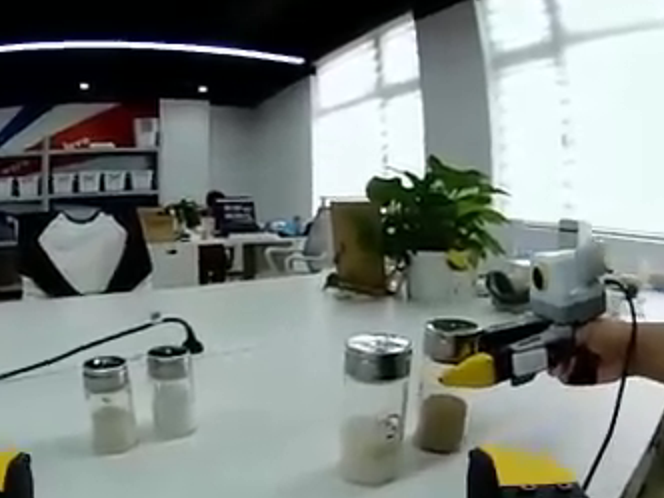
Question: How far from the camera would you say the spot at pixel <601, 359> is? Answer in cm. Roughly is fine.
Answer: 33 centimetres

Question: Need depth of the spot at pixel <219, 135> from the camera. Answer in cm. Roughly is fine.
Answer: 550 centimetres

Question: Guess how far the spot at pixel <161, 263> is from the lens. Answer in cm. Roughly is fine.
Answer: 277 centimetres

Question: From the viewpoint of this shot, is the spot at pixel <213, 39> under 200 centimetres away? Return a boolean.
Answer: false

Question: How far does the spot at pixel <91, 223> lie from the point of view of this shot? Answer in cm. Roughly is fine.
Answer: 125 centimetres

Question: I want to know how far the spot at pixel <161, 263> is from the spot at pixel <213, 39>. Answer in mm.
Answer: 2686 millimetres

